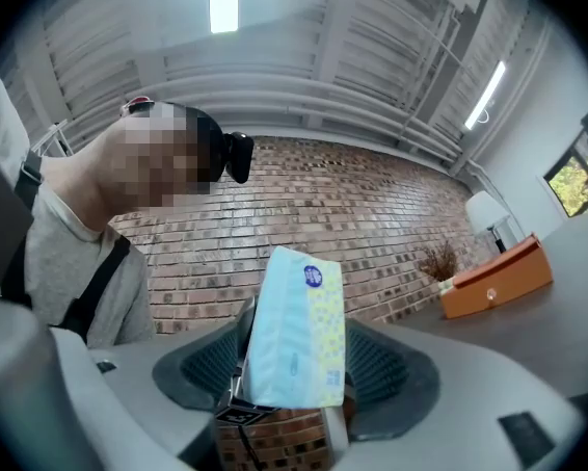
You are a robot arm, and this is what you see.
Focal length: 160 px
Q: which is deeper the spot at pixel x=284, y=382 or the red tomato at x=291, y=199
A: I can't tell, because I don't see any red tomato.
Q: what is distance of the spot at pixel x=286, y=372 to the camera
A: 6.9 cm from the camera.
Q: Locate any pack with one point.
A: x=293, y=330
